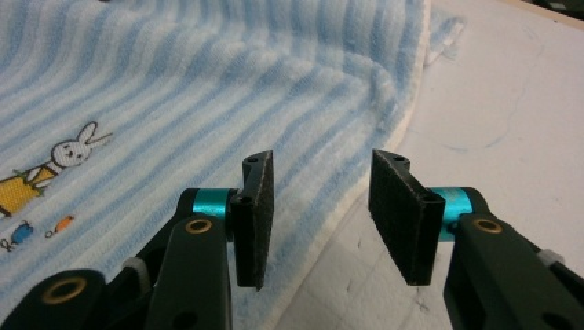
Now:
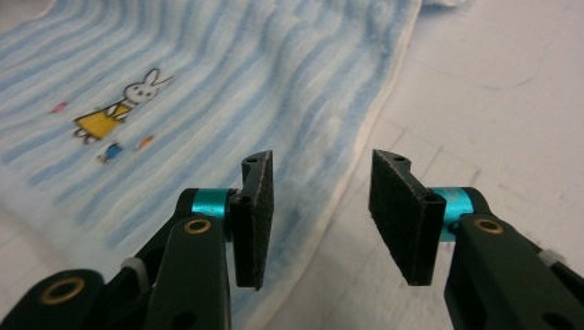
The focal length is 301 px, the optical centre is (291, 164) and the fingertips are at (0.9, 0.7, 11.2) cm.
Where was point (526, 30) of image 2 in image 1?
[498, 79]
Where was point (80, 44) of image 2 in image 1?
[9, 87]
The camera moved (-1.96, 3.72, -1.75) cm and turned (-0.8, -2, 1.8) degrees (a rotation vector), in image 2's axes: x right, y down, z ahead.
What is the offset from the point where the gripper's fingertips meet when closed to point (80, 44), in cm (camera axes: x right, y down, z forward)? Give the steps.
Same point in image 1: (9, 87)
Lens distortion: small
Without the rotation = (9, 87) rotated by (0.8, 2, -1.8) degrees = (25, 93)
Shift in x = 25 - 80 = -55 px
Pixels from centre = 25 - 291 = -266 px
Depth = (focal length * move right - pixels from centre * move ahead) / shift = (301 * (-1.96) - (-266) * (-1.75)) / (-55) = (-589.96 - 465.5) / (-55) = -1055.46 / (-55) = 19.2 cm
Right of the camera: about -13.6 cm
Down from the camera: about -7.8 cm
From the fingertips = (right, down, depth) - fingertips = (-13.6, -7.8, 19.2) - (0.9, 0.7, 11.2) = (-14.5, -8.5, 8.0) cm
Between the fingers? no
